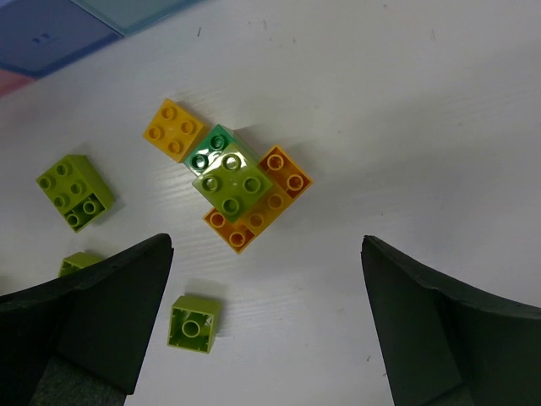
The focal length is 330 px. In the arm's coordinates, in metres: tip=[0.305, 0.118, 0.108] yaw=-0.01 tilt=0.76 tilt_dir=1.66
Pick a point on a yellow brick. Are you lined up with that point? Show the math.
Yellow brick: at (173, 128)
Spot straight below the gripper: (276, 223)
Error right in the picture: about -0.073 m
Error up in the picture: about 0.059 m
Picture right, in the arm's axes = (cos(yaw), sin(yaw)) = (cos(-0.01), sin(-0.01)) = (1.000, -0.010)
Picture up, in the arm's axes = (-sin(yaw), cos(yaw)) = (0.010, 1.000)
Move = error right * picture right + error up * picture up = -0.073 * (1.000, -0.010) + 0.059 * (0.010, 1.000) = (-0.072, 0.060) m
New position = tip + move = (0.305, 0.118) + (-0.072, 0.060) = (0.233, 0.178) m
Distance to move = sqrt((-0.072)^2 + 0.060^2) = 0.094 m
Lined up (within 0.02 m)? 0.094 >= 0.02, so no
